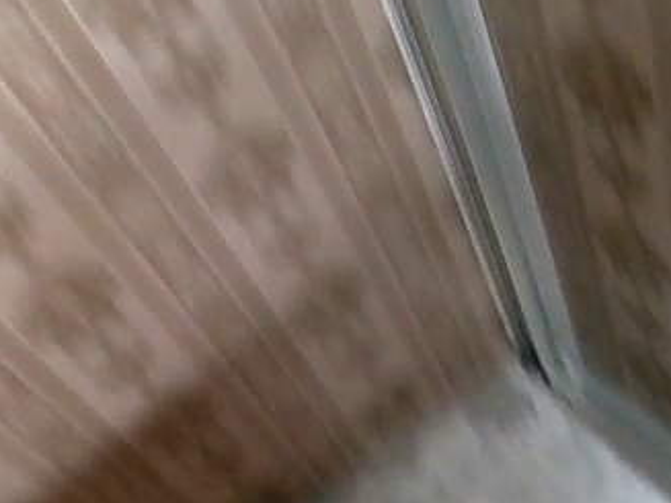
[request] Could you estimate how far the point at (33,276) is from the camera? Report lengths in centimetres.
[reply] 46.9 cm.
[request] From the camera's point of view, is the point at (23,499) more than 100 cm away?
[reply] No.
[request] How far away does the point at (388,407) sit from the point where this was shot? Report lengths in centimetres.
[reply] 68.6 cm.
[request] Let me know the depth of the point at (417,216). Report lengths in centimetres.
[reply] 60.4 cm.
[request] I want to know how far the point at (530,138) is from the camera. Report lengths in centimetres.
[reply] 54.7 cm.
